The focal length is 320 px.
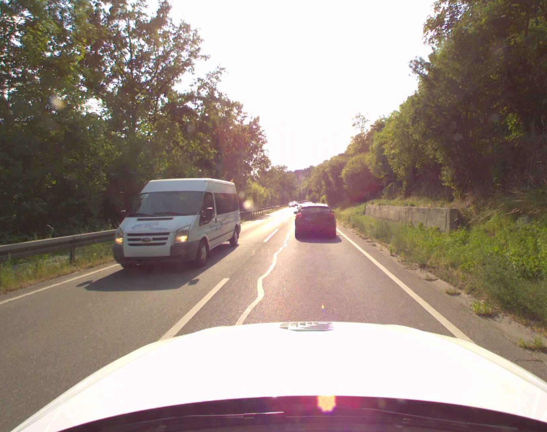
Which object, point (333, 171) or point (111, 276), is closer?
point (111, 276)

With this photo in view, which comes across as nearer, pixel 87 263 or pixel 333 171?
pixel 87 263

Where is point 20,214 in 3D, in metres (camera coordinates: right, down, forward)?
(-8.30, -0.10, 11.63)

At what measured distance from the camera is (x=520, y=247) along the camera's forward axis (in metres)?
6.33

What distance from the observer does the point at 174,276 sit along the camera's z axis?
710cm

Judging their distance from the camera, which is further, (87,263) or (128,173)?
(128,173)

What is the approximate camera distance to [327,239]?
12788mm

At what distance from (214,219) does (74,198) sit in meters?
7.25

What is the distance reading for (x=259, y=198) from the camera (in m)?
62.0

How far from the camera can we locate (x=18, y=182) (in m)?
11.8

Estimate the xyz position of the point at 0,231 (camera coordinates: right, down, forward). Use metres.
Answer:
(-8.33, 0.43, 10.87)

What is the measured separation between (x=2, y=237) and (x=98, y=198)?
3.46 meters

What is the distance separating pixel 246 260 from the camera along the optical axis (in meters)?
8.72

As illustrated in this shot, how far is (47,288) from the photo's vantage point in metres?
6.53

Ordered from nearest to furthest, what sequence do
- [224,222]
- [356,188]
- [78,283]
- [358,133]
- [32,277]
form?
[78,283] < [32,277] < [224,222] < [356,188] < [358,133]

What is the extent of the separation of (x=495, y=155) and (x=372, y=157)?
21388 millimetres

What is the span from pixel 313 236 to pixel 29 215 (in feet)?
36.1

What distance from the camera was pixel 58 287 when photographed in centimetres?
661

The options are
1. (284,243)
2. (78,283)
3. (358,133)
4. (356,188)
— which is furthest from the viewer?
(358,133)

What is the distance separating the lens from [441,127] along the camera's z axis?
1195 cm

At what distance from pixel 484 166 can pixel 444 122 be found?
83.5 inches

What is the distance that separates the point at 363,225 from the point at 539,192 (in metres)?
9.73

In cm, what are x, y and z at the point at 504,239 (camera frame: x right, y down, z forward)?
(525, 54, 693)
